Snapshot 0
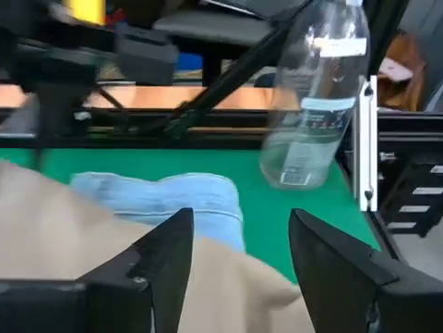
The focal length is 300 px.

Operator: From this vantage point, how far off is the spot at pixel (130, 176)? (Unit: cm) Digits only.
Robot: 36
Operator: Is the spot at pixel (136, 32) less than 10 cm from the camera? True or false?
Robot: false
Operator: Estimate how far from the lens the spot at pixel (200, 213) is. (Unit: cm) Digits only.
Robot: 24
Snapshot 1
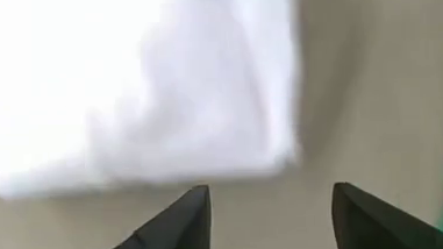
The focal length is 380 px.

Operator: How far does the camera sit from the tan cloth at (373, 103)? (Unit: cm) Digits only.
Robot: 16
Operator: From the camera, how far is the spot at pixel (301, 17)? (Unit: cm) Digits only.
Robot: 16
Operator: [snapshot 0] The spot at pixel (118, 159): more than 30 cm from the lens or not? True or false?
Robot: true
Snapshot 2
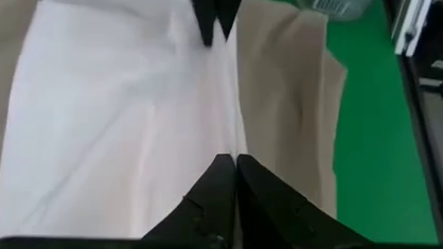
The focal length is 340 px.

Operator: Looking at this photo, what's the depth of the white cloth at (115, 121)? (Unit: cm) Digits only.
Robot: 17
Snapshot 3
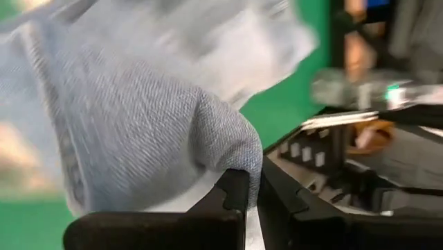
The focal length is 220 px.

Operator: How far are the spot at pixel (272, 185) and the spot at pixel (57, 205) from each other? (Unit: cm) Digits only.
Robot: 28
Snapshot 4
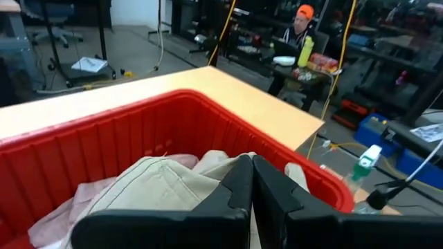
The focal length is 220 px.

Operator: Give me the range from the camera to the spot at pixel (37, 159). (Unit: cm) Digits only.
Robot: 35
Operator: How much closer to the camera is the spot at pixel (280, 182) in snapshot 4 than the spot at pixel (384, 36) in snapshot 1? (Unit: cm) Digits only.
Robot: 9
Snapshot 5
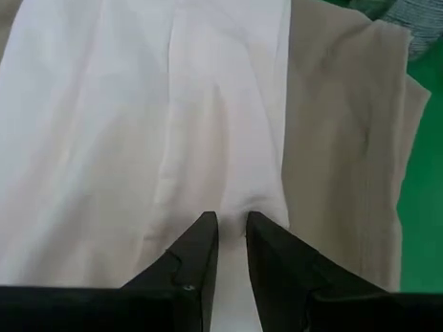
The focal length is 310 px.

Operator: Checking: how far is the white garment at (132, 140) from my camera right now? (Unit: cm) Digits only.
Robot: 13
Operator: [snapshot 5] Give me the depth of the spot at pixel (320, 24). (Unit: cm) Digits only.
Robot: 17
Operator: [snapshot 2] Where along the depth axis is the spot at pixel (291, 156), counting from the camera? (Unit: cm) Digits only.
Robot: 19
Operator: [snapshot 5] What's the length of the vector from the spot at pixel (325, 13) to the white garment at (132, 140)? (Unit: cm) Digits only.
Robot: 13
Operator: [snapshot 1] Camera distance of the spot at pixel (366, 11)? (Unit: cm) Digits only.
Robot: 16
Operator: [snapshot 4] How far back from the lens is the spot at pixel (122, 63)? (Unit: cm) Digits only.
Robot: 322
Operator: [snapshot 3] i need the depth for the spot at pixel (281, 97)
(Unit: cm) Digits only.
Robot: 44
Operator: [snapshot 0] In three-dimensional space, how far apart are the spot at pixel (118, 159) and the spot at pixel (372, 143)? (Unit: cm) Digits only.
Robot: 31
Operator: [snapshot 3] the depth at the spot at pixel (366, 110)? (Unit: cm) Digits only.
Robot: 43
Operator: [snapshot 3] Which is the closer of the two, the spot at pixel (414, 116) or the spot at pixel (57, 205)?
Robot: spot at pixel (57, 205)
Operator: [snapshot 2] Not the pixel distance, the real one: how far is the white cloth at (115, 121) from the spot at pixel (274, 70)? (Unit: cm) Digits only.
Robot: 10
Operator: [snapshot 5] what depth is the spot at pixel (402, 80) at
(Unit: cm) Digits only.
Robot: 15
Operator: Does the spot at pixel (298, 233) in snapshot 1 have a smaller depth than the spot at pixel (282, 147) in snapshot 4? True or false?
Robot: true
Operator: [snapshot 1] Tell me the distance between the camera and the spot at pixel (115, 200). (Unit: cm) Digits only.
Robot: 18
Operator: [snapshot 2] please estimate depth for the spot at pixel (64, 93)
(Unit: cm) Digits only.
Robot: 18
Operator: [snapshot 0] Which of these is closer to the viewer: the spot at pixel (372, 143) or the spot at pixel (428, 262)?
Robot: spot at pixel (372, 143)
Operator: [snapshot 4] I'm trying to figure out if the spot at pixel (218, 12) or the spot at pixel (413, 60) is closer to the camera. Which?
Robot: spot at pixel (218, 12)
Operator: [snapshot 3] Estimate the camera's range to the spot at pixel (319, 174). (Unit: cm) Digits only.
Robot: 68
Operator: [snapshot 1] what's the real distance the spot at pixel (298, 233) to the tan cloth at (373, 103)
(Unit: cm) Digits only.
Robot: 7
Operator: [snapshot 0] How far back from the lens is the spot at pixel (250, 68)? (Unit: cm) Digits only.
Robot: 33
